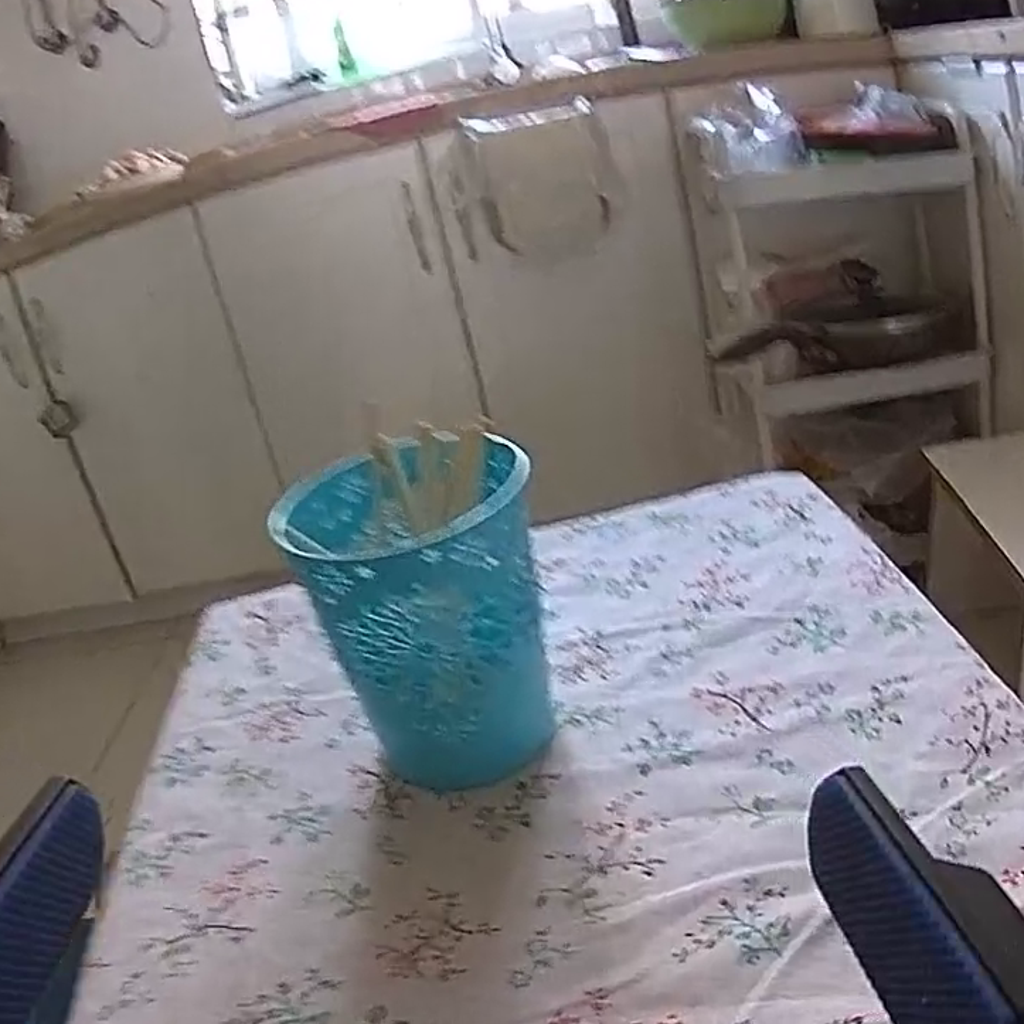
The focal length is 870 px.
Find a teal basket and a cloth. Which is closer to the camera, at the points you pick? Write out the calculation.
Teal basket: pixel (438, 625), depth ≈ 40.0 cm
Cloth: pixel (367, 1009), depth ≈ 33.8 cm
Comparison: 33.8 < 40.0
Answer: cloth
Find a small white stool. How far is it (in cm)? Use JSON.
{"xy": [1011, 523], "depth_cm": 80.8}
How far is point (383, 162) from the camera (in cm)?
120.5
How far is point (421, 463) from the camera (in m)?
0.470
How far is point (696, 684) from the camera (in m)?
0.485
